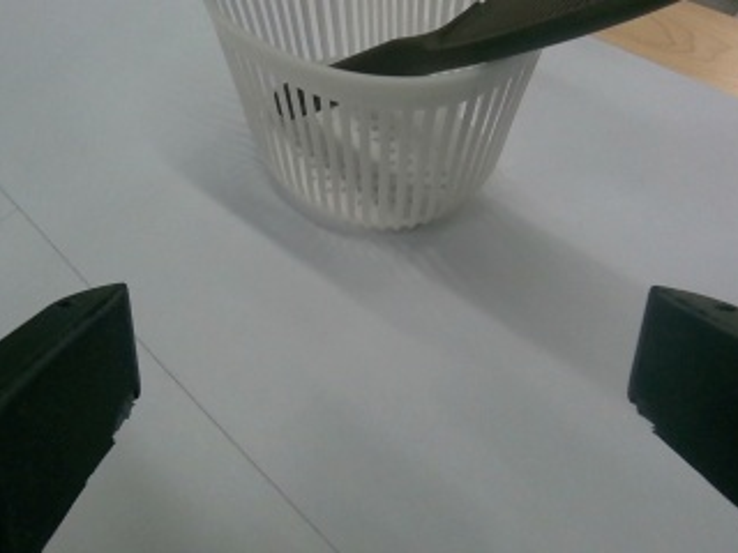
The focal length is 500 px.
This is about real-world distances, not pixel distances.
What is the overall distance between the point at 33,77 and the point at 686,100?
15.18 inches

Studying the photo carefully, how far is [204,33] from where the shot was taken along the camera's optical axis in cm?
31.9

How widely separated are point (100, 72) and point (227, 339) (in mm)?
210

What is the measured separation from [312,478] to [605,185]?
19.2 centimetres

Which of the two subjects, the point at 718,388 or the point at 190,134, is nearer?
the point at 718,388

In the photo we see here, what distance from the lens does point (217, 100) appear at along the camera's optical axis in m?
0.29

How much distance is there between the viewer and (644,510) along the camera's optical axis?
181 millimetres

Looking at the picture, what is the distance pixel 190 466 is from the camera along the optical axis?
0.620 ft

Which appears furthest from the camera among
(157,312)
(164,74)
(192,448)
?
(164,74)

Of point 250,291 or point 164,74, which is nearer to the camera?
point 250,291

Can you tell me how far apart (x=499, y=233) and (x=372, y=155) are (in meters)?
0.08

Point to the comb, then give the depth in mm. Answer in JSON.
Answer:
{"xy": [492, 35], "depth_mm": 151}

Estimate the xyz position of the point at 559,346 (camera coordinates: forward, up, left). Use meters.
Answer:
(0.211, -0.029, -0.078)

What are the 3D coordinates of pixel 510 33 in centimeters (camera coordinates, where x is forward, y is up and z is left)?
(14.5, 6.9, -4.0)

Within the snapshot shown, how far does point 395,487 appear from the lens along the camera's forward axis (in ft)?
0.61

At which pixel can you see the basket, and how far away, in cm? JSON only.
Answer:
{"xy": [379, 139], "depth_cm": 18.2}

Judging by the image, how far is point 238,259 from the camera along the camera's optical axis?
0.23 meters

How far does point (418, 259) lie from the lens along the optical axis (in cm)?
23.3

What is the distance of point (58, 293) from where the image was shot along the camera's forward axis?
0.746 feet
